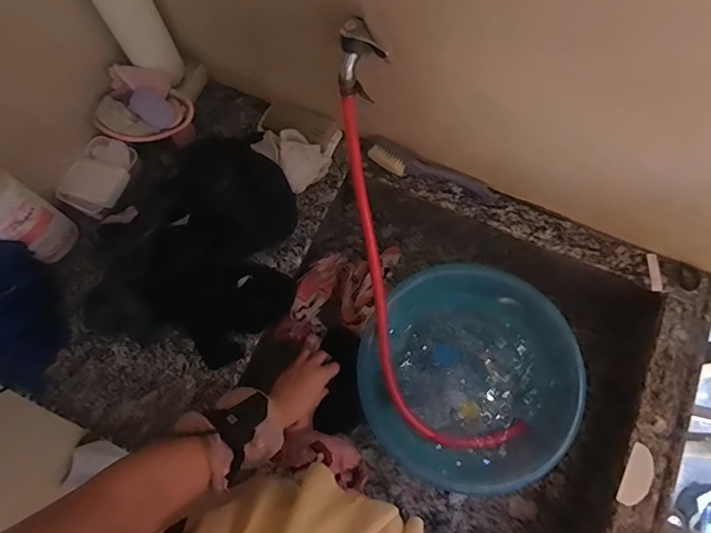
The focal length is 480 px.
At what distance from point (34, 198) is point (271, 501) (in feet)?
1.657

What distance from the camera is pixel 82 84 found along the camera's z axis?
73.5cm

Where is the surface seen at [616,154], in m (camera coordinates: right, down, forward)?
(0.387, -0.166, 0.716)

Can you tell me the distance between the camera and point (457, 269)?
830 mm

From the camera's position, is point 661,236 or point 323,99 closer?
point 661,236

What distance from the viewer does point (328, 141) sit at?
32.24 inches

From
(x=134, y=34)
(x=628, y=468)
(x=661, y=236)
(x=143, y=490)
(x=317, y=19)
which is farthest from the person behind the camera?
(x=317, y=19)

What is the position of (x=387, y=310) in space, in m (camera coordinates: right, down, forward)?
(0.053, 0.071, 0.787)

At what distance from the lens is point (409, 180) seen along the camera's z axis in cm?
80.8

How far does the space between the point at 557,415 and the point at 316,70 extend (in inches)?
30.86

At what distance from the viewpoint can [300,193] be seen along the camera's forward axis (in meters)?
0.797

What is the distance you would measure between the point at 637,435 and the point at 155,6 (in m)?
1.005

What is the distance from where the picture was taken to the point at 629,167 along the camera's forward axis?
2.346 ft

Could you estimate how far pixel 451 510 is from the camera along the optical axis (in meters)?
0.796

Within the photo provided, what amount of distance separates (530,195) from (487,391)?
34.0cm

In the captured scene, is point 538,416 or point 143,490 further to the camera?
point 538,416

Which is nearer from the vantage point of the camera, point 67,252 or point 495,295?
point 67,252

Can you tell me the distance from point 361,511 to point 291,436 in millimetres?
260

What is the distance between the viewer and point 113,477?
422 millimetres

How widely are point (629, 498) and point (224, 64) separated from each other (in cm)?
98.7

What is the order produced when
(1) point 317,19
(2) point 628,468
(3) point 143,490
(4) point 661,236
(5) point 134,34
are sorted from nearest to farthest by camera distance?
(3) point 143,490 → (2) point 628,468 → (4) point 661,236 → (5) point 134,34 → (1) point 317,19

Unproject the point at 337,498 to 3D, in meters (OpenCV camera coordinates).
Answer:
(-0.020, 0.263, 0.547)

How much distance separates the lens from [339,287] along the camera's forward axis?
895mm
